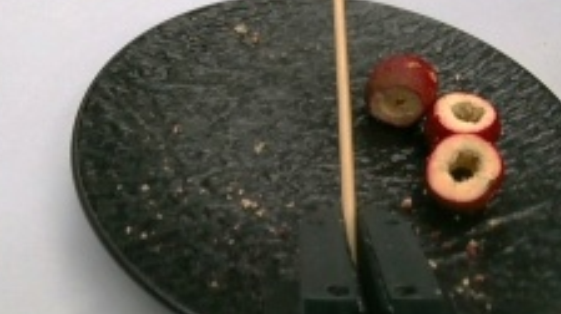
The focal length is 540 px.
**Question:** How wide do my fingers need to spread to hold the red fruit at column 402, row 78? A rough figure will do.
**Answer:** It measures about 3cm.

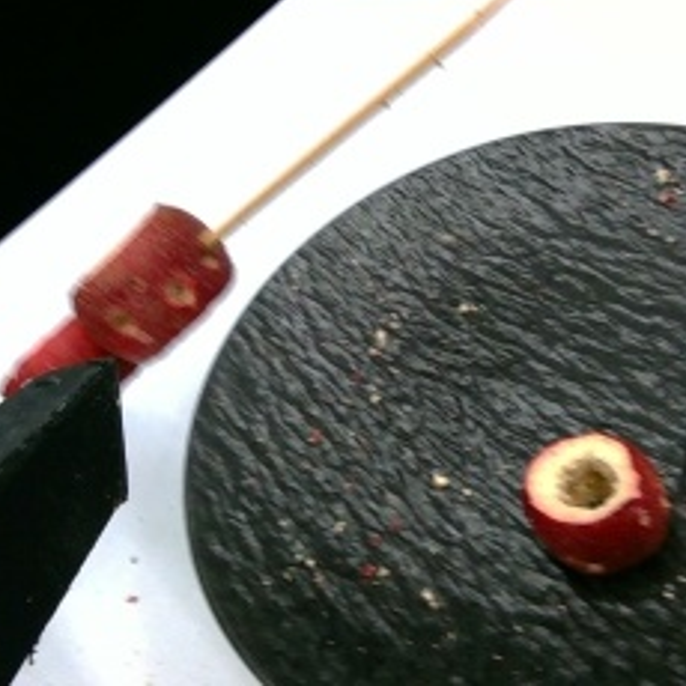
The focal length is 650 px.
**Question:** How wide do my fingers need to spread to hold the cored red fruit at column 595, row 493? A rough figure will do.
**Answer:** It measures about 3cm.

